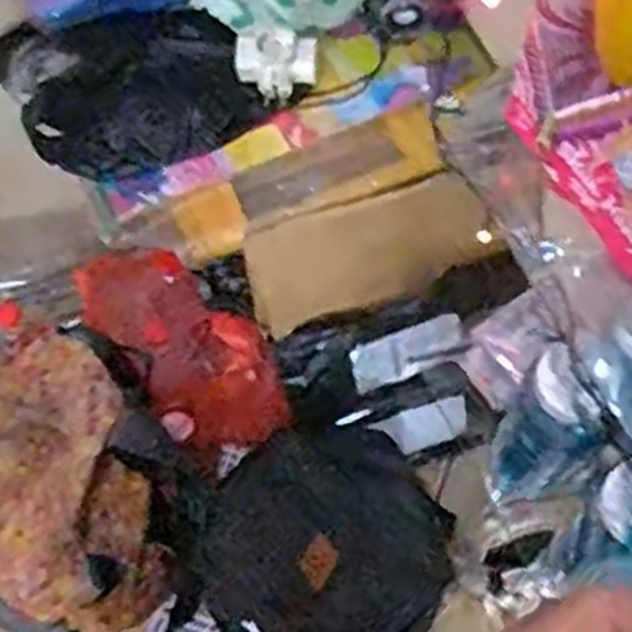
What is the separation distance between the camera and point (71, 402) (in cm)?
122.4

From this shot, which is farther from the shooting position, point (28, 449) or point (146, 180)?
point (28, 449)

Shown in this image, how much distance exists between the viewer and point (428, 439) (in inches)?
54.51

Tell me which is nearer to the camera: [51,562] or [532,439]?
[532,439]

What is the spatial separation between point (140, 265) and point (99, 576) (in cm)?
40.9

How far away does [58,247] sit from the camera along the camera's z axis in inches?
62.25

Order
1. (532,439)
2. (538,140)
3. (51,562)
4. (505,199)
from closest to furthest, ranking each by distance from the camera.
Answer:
(538,140)
(532,439)
(505,199)
(51,562)

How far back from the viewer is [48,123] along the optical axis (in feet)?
3.690

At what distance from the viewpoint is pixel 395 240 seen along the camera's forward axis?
111.6 cm

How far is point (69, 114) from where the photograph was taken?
1118 mm

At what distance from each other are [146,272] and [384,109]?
1.382ft

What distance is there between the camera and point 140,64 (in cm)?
111.8

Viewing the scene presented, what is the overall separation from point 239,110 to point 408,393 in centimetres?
45.6

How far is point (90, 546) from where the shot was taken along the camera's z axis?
1229mm

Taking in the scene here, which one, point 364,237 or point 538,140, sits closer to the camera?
point 538,140

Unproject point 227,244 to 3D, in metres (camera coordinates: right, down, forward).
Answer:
(-0.097, -0.080, 1.092)

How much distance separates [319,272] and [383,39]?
0.951 ft

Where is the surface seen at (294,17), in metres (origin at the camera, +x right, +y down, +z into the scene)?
(-0.023, -0.331, 1.068)

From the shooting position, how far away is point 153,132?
44.61 inches

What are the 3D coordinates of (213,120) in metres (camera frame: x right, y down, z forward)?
(-0.118, -0.228, 1.133)

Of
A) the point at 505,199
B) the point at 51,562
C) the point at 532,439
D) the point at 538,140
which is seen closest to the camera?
the point at 538,140

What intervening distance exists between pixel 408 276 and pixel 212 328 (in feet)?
0.870

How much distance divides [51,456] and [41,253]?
1.509 feet
